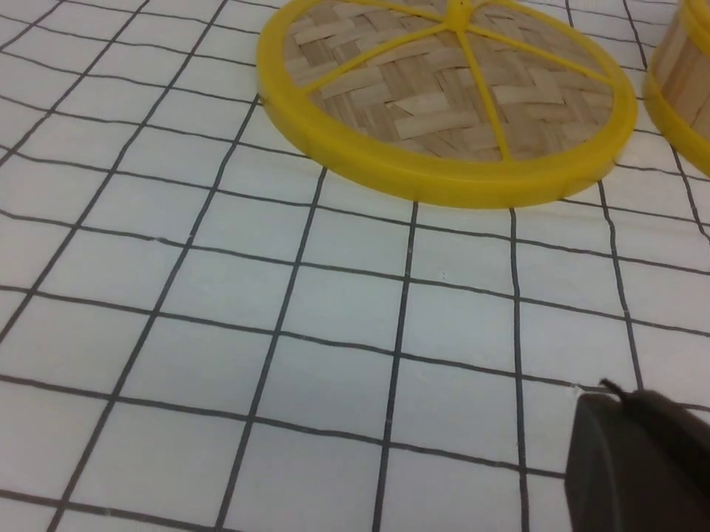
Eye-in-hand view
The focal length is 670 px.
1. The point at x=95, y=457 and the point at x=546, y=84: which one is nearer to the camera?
The point at x=95, y=457
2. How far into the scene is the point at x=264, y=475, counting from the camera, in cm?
21.4 centimeters
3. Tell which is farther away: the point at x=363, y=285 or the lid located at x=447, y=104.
The lid located at x=447, y=104
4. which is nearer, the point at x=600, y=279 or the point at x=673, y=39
The point at x=600, y=279
